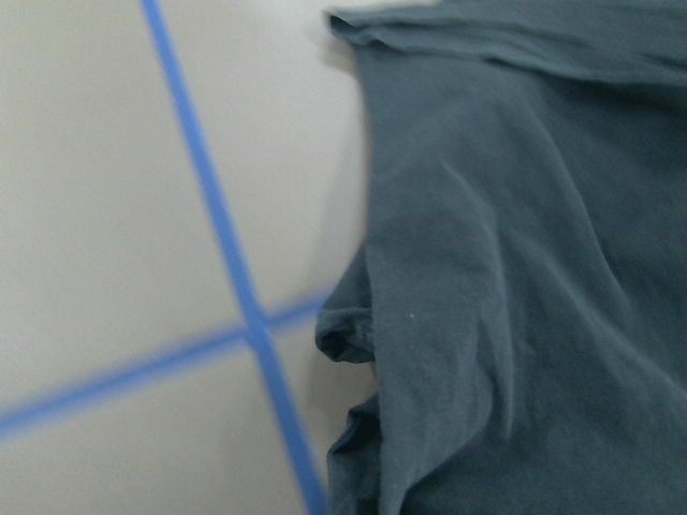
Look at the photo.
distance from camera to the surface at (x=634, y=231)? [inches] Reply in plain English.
The surface at (x=634, y=231) sits about 9.8in away.
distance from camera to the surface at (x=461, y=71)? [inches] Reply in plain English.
The surface at (x=461, y=71) sits about 11.1in away.
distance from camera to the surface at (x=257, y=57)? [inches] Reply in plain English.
The surface at (x=257, y=57) sits about 11.4in away.
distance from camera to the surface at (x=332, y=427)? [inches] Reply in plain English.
The surface at (x=332, y=427) sits about 8.2in away.
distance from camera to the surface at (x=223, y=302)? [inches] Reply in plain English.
The surface at (x=223, y=302) sits about 9.1in away.
